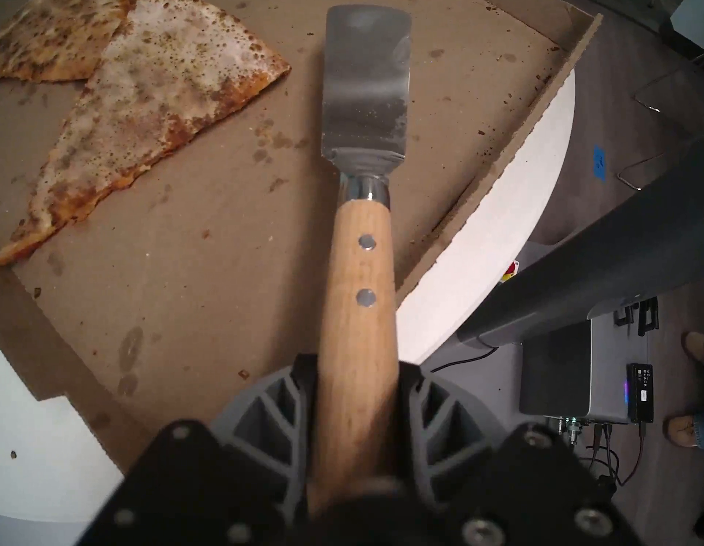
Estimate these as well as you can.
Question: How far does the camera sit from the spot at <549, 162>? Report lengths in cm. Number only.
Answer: 24

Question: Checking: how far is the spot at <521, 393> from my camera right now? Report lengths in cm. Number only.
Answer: 79

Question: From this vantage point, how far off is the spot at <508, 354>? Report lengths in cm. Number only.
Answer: 83

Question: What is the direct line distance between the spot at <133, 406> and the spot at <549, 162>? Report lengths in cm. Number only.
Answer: 30

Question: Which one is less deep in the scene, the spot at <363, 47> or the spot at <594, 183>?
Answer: spot at <363, 47>

